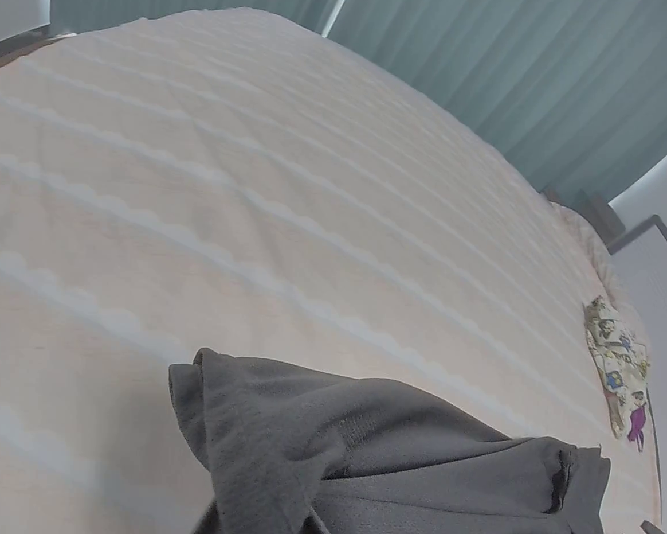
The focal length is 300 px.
Operator: Depth of the point at (67, 350) from the viewer? [centimeters] Reply in plain English.
Robot: Approximately 10.9 cm.
Operator: Between the point at (346, 102) and the point at (230, 345), how far is it? [centimeters] Reply in plain English.
Robot: The distance is about 53.3 cm.
Operator: How far away from the viewer does the point at (230, 345) sit? [centimeters] Reply in plain English.
Robot: It's about 16.3 cm away.
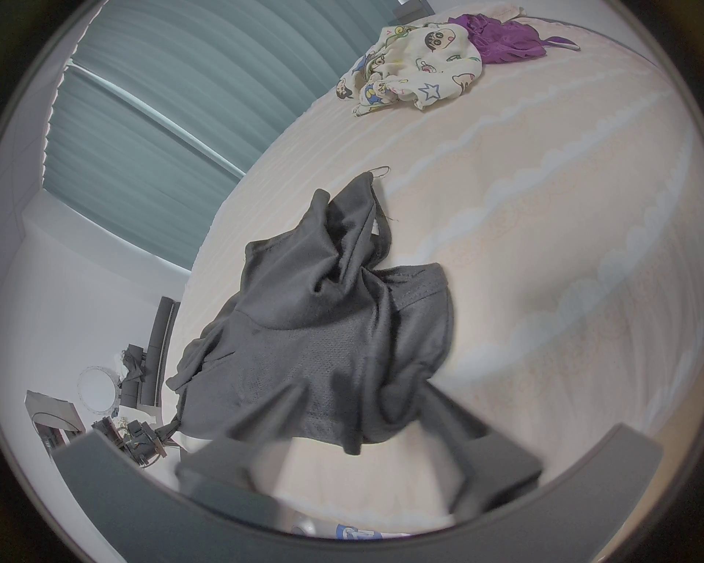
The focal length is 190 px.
Operator: Depth of the point at (175, 288) from the viewer? [centimeters] Reply in plain English.
Robot: Approximately 179.1 cm.
Operator: Between the point at (375, 243) and the point at (298, 334), how far is it? [centimeters] Reply in plain English.
Robot: The distance is about 9.5 cm.
Operator: How far away from the viewer does the point at (298, 334) sit? [centimeters] Reply in plain English.
Robot: It's about 15.1 cm away.
